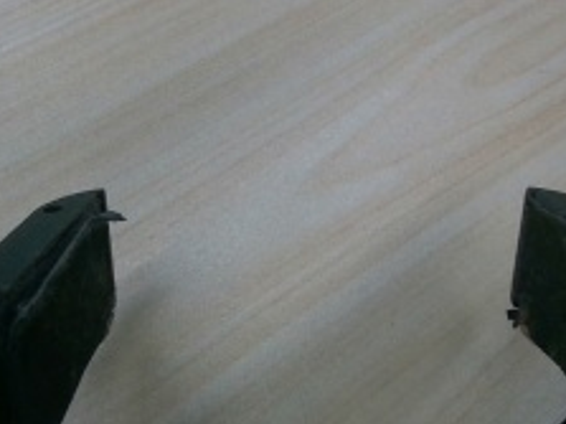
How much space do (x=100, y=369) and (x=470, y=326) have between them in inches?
2.92

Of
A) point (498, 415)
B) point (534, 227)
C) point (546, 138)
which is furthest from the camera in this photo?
point (546, 138)

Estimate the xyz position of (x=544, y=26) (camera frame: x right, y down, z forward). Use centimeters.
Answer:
(7.0, -5.0, 14.6)

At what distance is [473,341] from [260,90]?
0.241ft

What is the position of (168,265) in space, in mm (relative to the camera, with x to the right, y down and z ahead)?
(-24, 11, 115)

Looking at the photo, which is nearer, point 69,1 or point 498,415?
point 498,415

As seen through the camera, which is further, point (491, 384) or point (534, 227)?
point (491, 384)

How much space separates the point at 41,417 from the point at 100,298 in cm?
2.1

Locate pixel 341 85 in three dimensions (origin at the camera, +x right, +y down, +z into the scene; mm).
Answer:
(14, -31, 135)

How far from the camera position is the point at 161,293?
0.370ft

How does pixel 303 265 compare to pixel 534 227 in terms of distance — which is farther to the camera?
pixel 303 265

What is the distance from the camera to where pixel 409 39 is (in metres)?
0.14

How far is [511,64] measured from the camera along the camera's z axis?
0.14 metres

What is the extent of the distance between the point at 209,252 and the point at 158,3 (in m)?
0.07

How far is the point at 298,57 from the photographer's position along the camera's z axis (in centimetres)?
13.7

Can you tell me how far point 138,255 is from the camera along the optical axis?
115 mm

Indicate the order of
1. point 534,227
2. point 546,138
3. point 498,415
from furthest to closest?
point 546,138, point 498,415, point 534,227

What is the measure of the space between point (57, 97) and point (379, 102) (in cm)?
7.7

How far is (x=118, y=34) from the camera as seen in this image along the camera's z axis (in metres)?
0.14

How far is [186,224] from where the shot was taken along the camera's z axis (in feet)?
0.39

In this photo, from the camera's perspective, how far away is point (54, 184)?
0.12m

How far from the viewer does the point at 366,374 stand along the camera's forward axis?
0.11 m

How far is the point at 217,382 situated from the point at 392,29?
9.7 centimetres
